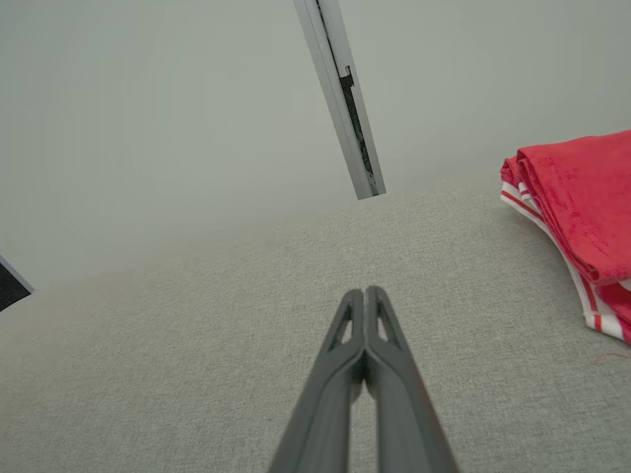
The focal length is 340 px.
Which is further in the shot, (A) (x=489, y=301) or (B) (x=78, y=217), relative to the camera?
(B) (x=78, y=217)

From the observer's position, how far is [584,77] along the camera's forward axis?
524 mm

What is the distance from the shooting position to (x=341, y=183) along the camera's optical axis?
2.329 ft

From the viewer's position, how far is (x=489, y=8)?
1.687 feet

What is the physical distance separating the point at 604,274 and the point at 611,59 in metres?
0.582

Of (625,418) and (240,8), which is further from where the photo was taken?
(240,8)

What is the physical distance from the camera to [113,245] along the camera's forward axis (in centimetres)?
88.8

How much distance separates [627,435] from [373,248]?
0.719 ft

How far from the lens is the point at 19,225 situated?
88.5 cm

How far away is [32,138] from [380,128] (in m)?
0.716

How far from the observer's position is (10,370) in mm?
406

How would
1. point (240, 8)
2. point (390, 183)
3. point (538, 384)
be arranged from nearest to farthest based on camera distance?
point (538, 384), point (240, 8), point (390, 183)

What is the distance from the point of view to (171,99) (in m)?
0.681

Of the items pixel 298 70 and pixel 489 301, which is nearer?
pixel 489 301

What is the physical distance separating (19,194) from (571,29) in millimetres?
1161

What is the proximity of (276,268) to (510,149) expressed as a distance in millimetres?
523

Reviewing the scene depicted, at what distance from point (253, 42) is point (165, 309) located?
474 mm

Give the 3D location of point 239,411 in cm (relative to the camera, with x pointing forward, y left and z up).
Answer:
(22.1, 4.7, -11.1)

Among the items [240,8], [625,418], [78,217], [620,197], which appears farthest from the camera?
[78,217]

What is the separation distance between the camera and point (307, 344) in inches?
9.68

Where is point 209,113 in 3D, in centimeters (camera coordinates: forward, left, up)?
(68.3, 20.0, 23.5)

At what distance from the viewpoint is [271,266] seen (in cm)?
36.5

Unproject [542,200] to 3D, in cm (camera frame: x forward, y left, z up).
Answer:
(21.0, -15.1, 2.4)
